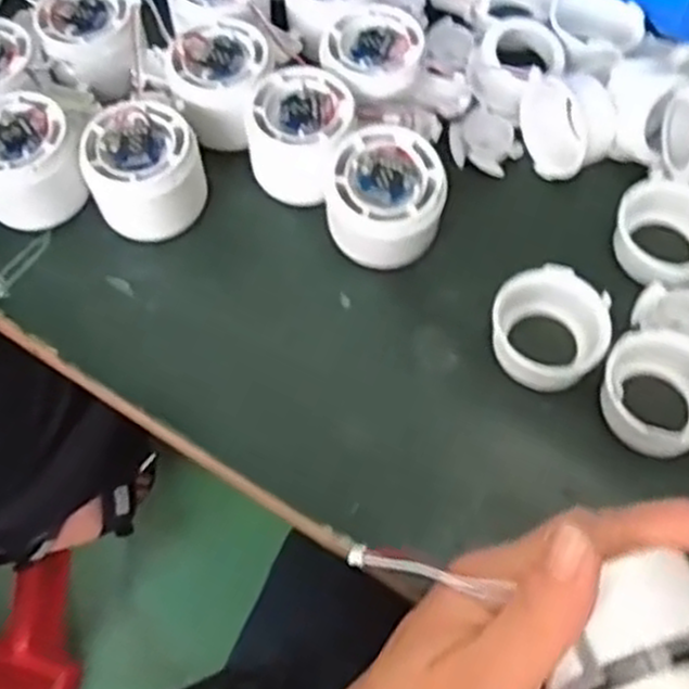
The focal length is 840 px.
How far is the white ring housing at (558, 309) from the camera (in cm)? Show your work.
Edge pixels: (551, 265), (551, 393)
Real size ≈ 6.3 cm
Size in pixels = 393 − 265 = 128 px
Depth = focal length × real size ÷ size in pixels = 840 × 6.3 ÷ 128 = 41.3 cm
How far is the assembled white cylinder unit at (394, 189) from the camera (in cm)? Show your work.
Edge pixels: (386, 124), (386, 272)
Real size ≈ 7.5 cm
Size in pixels = 272 − 124 = 148 px
Depth = focal length × real size ÷ size in pixels = 840 × 7.5 ÷ 148 = 42.6 cm
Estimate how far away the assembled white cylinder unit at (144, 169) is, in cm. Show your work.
Edge pixels: (144, 96), (144, 243)
Real size ≈ 7.8 cm
Size in pixels = 243 − 96 = 147 px
Depth = focal length × real size ÷ size in pixels = 840 × 7.8 ÷ 147 = 44.6 cm
